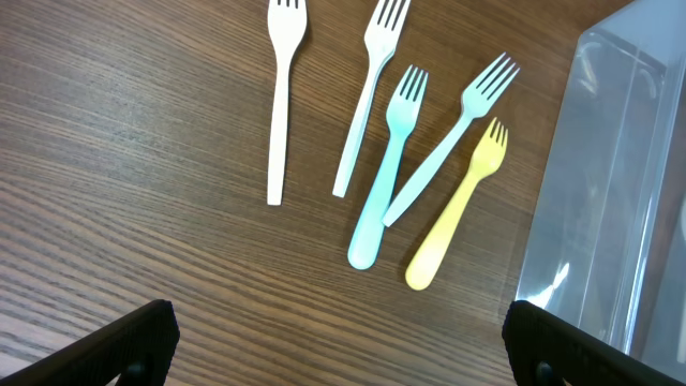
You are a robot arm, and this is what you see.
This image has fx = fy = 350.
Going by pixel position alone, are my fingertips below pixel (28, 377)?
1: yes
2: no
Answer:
2
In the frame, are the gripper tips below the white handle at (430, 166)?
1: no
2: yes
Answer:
2
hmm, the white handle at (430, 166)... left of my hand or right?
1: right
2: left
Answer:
1
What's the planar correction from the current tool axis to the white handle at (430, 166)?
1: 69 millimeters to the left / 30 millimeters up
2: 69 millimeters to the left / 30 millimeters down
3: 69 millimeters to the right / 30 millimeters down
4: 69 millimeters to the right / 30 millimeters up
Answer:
3
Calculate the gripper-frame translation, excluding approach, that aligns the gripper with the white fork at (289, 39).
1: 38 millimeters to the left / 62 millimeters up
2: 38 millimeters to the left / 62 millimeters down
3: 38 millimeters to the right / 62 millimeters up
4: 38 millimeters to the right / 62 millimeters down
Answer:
1
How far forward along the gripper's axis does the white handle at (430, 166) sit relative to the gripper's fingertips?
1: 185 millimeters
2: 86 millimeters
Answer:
1
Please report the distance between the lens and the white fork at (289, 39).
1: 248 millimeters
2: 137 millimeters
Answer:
1
